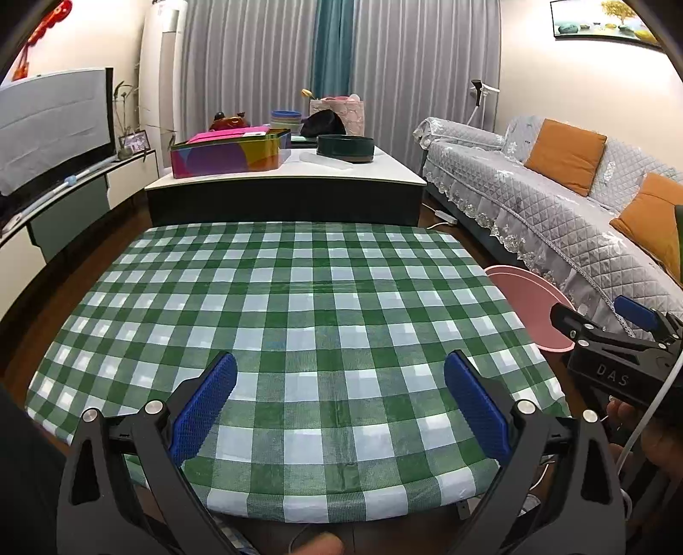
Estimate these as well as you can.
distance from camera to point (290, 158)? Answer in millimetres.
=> 600
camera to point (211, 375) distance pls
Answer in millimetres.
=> 87
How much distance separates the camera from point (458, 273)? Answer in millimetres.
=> 397
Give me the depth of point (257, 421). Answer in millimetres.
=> 194
